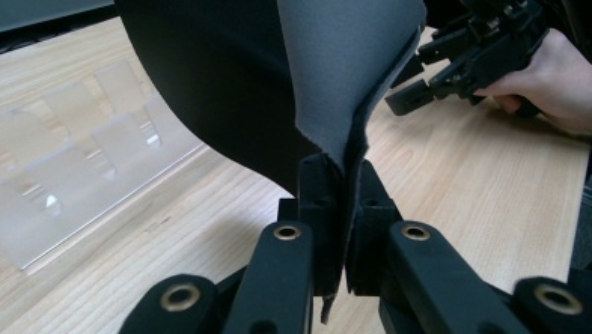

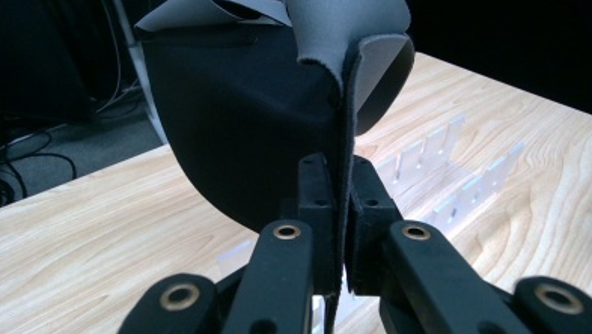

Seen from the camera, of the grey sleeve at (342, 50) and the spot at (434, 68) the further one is the spot at (434, 68).
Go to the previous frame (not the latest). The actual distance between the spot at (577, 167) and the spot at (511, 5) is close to 15.9 centimetres.
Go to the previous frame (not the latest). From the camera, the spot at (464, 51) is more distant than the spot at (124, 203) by 3.8 centimetres.
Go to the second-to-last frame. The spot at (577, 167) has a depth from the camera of 28.9 centimetres.
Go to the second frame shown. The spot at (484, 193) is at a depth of 32.0 centimetres.
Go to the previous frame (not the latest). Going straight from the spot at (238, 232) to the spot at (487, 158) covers 23.1 centimetres.
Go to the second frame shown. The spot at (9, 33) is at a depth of 121.7 centimetres.
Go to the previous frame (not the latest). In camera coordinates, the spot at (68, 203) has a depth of 21.5 centimetres.
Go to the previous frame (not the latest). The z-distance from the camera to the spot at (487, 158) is 29.4 centimetres.
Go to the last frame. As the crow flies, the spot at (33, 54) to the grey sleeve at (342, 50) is 162.7 centimetres.
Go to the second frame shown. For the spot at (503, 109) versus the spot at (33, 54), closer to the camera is the spot at (503, 109).
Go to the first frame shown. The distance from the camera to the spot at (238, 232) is 23.7 centimetres.
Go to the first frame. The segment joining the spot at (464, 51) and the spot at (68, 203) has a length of 33.6 centimetres.
